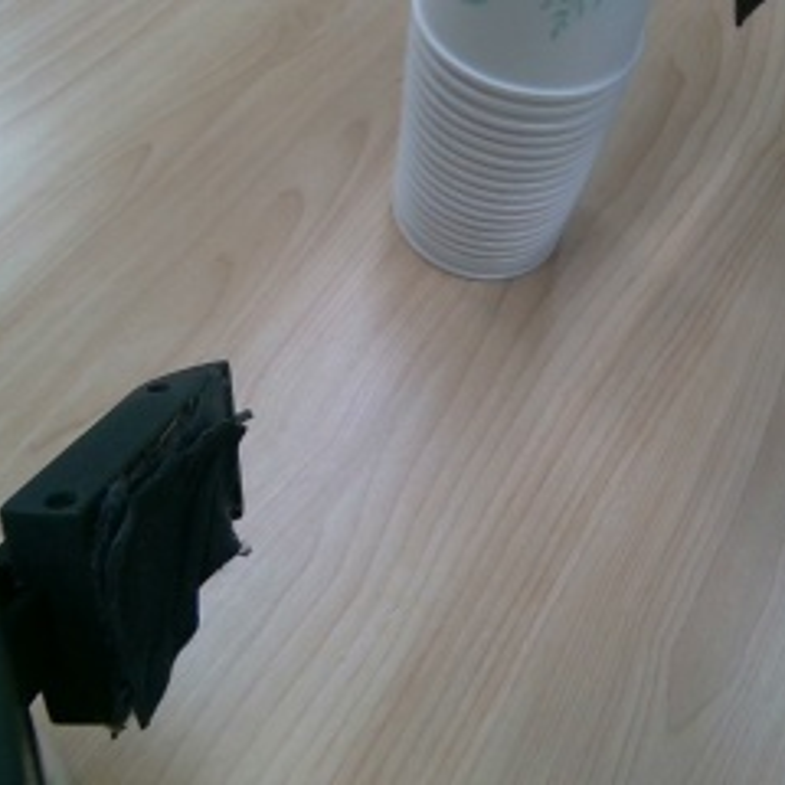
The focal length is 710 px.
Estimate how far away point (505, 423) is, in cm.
26.1
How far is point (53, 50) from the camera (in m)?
0.310
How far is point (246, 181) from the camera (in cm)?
29.3
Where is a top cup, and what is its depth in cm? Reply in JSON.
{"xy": [547, 50], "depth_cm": 19.2}
